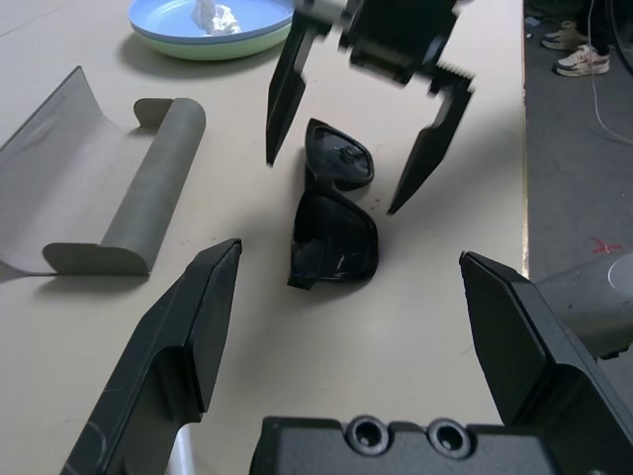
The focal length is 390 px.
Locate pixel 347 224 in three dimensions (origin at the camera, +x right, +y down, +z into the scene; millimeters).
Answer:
(20, -10, 234)

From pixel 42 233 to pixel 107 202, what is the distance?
0.143ft

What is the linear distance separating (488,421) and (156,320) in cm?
15.9

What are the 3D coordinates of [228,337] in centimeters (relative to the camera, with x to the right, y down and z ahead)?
(-4.5, 5.1, 20.5)

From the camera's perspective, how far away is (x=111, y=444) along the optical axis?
6.0 cm

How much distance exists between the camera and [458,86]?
0.213 metres

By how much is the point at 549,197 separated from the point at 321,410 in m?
1.435

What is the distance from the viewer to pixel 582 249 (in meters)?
1.188

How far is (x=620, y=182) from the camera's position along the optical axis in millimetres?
1374

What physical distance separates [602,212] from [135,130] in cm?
146.9

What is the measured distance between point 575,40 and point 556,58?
0.110 meters

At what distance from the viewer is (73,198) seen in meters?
0.272

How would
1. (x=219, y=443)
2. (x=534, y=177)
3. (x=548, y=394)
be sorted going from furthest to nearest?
(x=534, y=177)
(x=219, y=443)
(x=548, y=394)

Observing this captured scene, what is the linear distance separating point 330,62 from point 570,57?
2.025m

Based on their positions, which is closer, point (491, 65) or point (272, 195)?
point (272, 195)

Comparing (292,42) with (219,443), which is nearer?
(219,443)

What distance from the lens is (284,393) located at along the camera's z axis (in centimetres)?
18.5

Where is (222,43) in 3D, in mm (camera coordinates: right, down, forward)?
(-92, -197, 385)

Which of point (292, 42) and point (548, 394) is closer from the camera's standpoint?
point (548, 394)

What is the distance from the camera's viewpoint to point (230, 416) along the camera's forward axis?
178 mm

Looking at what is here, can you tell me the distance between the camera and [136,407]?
0.067 m

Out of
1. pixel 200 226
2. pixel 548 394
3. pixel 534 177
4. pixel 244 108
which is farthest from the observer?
pixel 534 177

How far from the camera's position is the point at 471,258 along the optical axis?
11.8 centimetres
